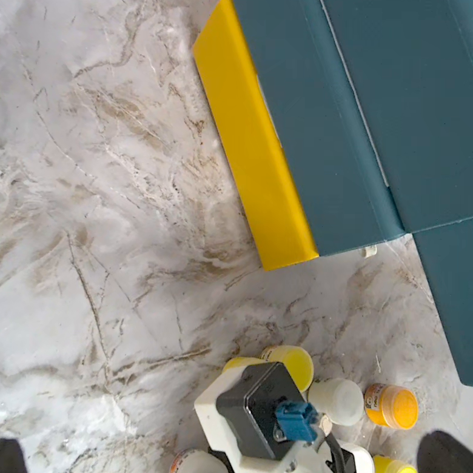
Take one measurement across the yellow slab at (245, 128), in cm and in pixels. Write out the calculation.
Actual size ≈ 19.8 cm
Edges: (208, 19), (292, 264)
Size in the image = sqrt((292 - 208)^2 + (264 - 19)^2) = 259 px
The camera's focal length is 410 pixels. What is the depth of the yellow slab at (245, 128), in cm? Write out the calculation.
Depth = focal length * actual size / size in the image = 410 * 19.8 / 259 = 31.3 cm
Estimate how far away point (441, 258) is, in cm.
21.6
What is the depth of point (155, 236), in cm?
32.8
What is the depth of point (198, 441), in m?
0.307
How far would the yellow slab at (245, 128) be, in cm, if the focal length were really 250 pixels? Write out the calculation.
Depth = focal length * actual size / size in the image = 250 * 19.8 / 259 = 19.1 cm
